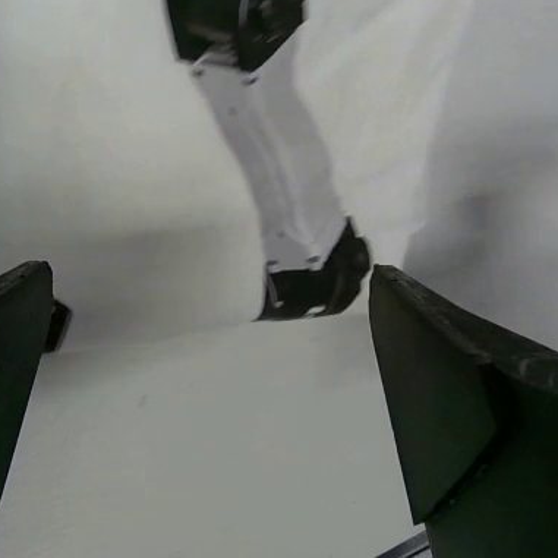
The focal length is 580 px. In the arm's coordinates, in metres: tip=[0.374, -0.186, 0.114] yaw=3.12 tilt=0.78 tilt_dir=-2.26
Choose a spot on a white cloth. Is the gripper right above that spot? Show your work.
White cloth: pixel (41, 129)
Spot straight below the gripper: (85, 189)
Offset right in the image ≈ -0.016 m
Offset up in the image ≈ 0.026 m
Image right, in the arm's axes = (cos(yaw), sin(yaw)) = (cos(3.12), sin(3.12)) = (-1.000, 0.022)
Image up, in the arm's axes = (-sin(yaw), cos(yaw)) = (-0.022, -1.000)
Move = offset right * image right + offset up * image up = -0.016 * (-1.000, 0.022) + 0.026 * (-0.022, -1.000) = (0.015, -0.026) m
Goal = tip + move = (0.374, -0.186) + (0.015, -0.026) = (0.389, -0.212) m
Distance to move = sqrt(0.015^2 + (-0.026)^2) = 0.030 m
Lined up (within 0.02 m)? 0.030 >= 0.02, so no
